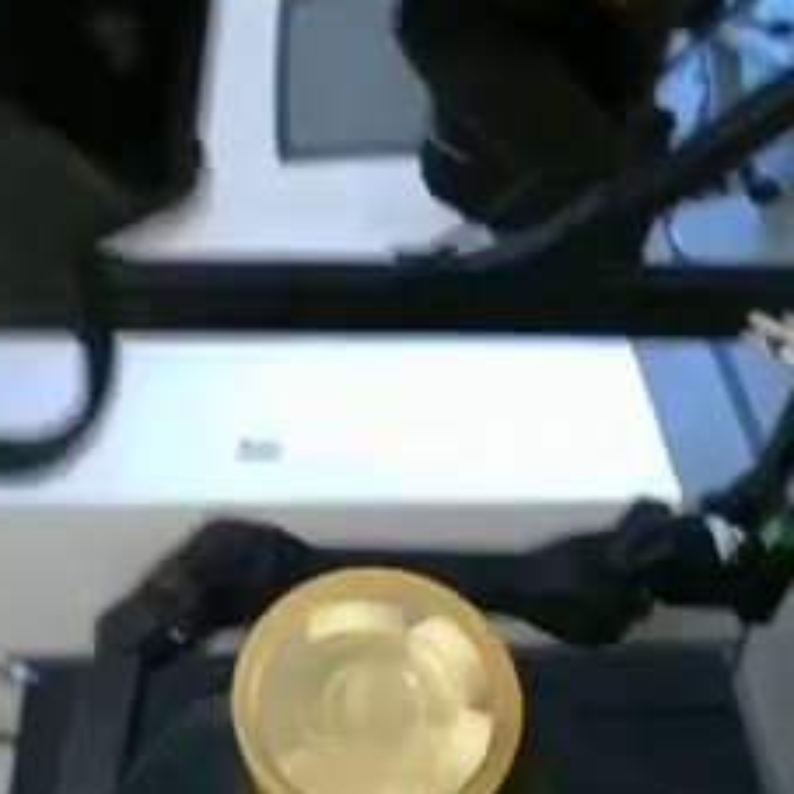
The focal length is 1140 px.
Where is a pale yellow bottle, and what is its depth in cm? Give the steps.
Location: (365, 767)
Opposite edges: (251, 779), (518, 749)
Apparent size = sqrt((518 - 251)^2 + (779 - 749)^2) = 269 px
Real size: about 2.1 cm
Depth = focal length * real size / apparent size = 1140 * 2.1 / 269 = 8.9 cm
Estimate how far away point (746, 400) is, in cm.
265.3
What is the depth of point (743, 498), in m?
0.77
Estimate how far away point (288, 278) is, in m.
0.57
